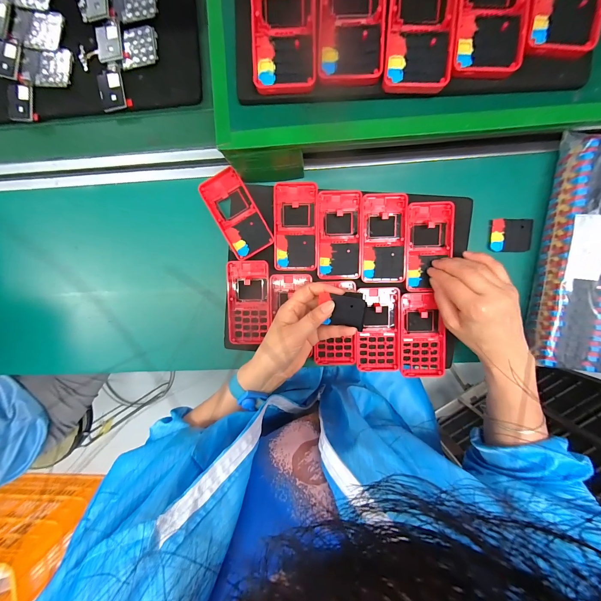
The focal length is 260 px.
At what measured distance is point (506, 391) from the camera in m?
0.316

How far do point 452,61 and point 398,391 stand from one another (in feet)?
1.480

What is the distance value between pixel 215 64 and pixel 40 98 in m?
0.335

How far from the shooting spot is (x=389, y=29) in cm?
24.8

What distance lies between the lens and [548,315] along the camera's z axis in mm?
348

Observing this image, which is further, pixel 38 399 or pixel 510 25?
pixel 38 399

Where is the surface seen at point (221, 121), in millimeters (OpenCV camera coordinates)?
(-86, -196, 282)

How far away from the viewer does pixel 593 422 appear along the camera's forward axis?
0.643 metres

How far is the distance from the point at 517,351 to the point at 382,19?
0.375m

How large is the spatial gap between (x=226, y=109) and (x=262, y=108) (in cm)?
4.0

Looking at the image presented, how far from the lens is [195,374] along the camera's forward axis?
130.6cm

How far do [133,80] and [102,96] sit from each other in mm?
51

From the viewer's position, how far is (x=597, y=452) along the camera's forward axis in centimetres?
59.4

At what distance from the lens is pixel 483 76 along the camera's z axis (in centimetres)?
25.3

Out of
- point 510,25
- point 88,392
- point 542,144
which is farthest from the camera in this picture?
point 88,392

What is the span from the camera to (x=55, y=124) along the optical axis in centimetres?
41.0

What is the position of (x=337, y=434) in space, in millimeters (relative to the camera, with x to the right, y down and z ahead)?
(44, 158, 305)

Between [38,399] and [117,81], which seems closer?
[117,81]

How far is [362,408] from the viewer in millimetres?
368

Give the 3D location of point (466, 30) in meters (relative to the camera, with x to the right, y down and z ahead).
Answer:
(0.159, -0.259, 0.248)

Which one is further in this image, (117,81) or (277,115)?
(117,81)

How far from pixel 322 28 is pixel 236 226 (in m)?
0.232

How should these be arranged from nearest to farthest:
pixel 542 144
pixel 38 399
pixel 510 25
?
pixel 510 25, pixel 542 144, pixel 38 399
